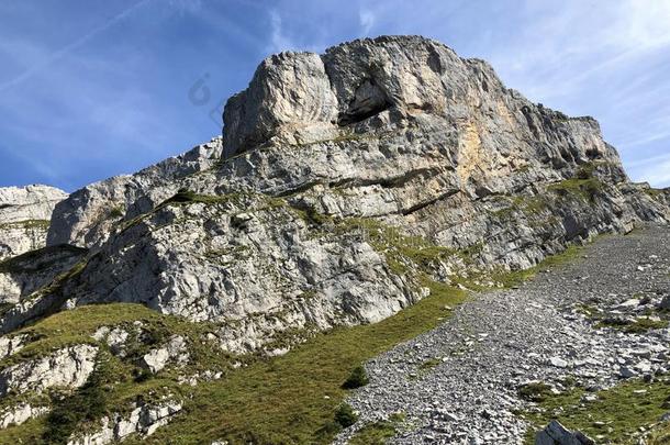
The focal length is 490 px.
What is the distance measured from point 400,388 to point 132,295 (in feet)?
114

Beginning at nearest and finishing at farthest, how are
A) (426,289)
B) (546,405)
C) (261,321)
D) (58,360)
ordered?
(546,405) → (58,360) → (261,321) → (426,289)

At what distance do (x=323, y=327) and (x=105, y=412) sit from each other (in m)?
23.5

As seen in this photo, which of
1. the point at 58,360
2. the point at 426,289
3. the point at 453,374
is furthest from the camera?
the point at 426,289

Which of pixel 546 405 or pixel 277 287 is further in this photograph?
pixel 277 287

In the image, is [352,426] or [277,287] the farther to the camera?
[277,287]

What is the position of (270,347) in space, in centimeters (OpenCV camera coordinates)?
(-650, 1267, 4994)

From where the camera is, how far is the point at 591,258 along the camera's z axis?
7931 cm

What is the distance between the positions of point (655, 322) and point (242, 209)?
48.3m

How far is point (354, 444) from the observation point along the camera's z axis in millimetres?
27516

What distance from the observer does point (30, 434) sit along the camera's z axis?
1401 inches

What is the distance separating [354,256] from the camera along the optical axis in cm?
6306

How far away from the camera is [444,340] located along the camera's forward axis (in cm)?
4519

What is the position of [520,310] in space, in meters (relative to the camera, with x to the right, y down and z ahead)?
(19.96, 9.48, 53.22)

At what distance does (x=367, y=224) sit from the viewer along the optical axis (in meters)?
77.1

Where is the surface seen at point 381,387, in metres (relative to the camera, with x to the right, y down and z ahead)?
(3.41, 12.03, 36.03)

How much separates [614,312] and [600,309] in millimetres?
2983

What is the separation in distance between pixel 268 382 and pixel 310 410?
904 centimetres

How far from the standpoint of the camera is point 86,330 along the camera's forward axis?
46.9 m

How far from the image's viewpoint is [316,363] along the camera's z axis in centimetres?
4494

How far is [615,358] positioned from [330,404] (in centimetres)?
1986

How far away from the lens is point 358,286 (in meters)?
59.5

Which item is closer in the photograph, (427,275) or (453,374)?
(453,374)
